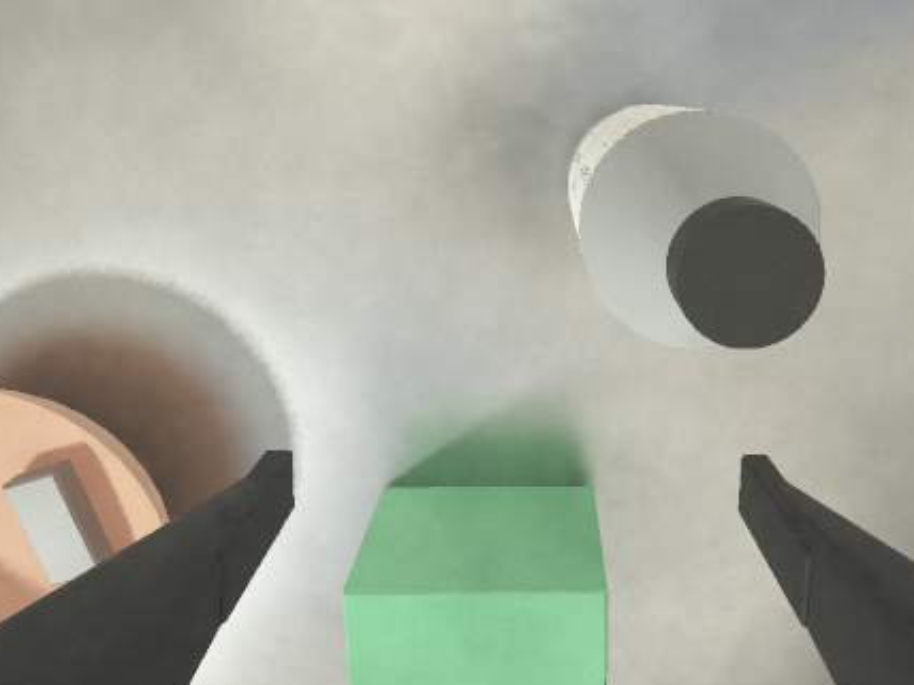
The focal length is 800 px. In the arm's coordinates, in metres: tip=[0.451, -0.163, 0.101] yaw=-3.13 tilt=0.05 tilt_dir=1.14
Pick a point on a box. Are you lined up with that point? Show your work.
Box: at (479, 613)
Where the gripper would land: (530, 260)
Offset right in the image ≈ -0.015 m
Offset up in the image ≈ -0.109 m
Image right, in the arm's axes = (cos(yaw), sin(yaw)) = (cos(-3.13), sin(-3.13)) = (-1.000, -0.012)
Image up, in the arm's axes = (-sin(yaw), cos(yaw)) = (0.012, -1.000)
Move = offset right × image right + offset up × image up = -0.015 × (-1.000, -0.012) + (-0.109) × (0.012, -1.000) = (0.014, 0.109) m
Target = tip + move = (0.451, -0.163) + (0.014, 0.109) = (0.465, -0.054) m
Distance to move = √(0.014² + 0.109²) = 0.110 m
Lined up (within 0.02 m)? 0.110 ≥ 0.02, so no
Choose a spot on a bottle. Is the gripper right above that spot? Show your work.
Bottle: at (720, 248)
Where the gripper would land: (530, 260)
Offset right in the image ≈ 0.039 m
Offset up in the image ≈ 0.039 m
Image right, in the arm's axes = (cos(yaw), sin(yaw)) = (cos(-3.13), sin(-3.13)) = (-1.000, -0.012)
Image up, in the arm's axes = (-sin(yaw), cos(yaw)) = (0.012, -1.000)
Move = offset right × image right + offset up × image up = 0.039 × (-1.000, -0.012) + 0.039 × (0.012, -1.000) = (-0.039, -0.039) m
Target = tip + move = (0.451, -0.163) + (-0.039, -0.039) = (0.412, -0.202) m
Distance to move = √((-0.039)² + (-0.039)²) = 0.055 m
Lined up (within 0.02 m)? 0.055 ≥ 0.02, so no
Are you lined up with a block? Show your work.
Block: at (58, 521)
Where the gripper would land: (530, 260)
Offset right in the image ≈ -0.196 m
Offset up in the image ≈ -0.112 m
Image right, in the arm's axes = (cos(yaw), sin(yaw)) = (cos(-3.13), sin(-3.13)) = (-1.000, -0.012)
Image up, in the arm's axes = (-sin(yaw), cos(yaw)) = (0.012, -1.000)
Move = offset right × image right + offset up × image up = -0.196 × (-1.000, -0.012) + (-0.112) × (0.012, -1.000) = (0.195, 0.114) m
Target = tip + move = (0.451, -0.163) + (0.195, 0.114) = (0.646, -0.049) m
Distance to move = √(0.195² + 0.114²) = 0.226 m
Lined up (within 0.02 m)? 0.226 ≥ 0.02, so no
